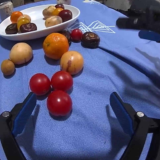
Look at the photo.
How far off is the dark brown fruit @ (90, 39) from whoever took this picture? Answer in a sentence. Answer: The depth of the dark brown fruit @ (90, 39) is 20.4 centimeters.
Width across the dark brown fruit @ (90, 39), please. Answer in a sentence. Answer: The dark brown fruit @ (90, 39) is roughly 3.9 centimeters across.
need width of the small red tomato @ (77, 35)
Answer in a sentence. Answer: The real-world width of the small red tomato @ (77, 35) is close to 2.6 centimeters.
